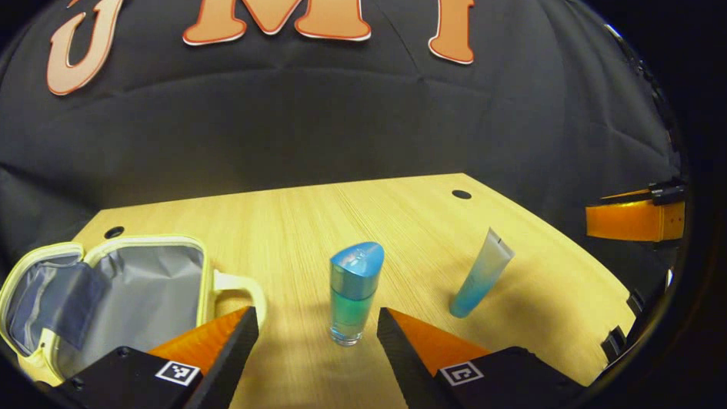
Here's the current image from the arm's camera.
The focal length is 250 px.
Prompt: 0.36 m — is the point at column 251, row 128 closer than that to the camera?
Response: No

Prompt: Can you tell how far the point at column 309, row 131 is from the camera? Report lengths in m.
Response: 0.49 m.

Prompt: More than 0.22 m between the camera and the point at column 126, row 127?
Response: Yes

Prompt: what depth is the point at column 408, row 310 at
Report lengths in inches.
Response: The depth is 11 in.

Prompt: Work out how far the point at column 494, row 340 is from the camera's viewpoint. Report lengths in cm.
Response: I'd estimate 23 cm.

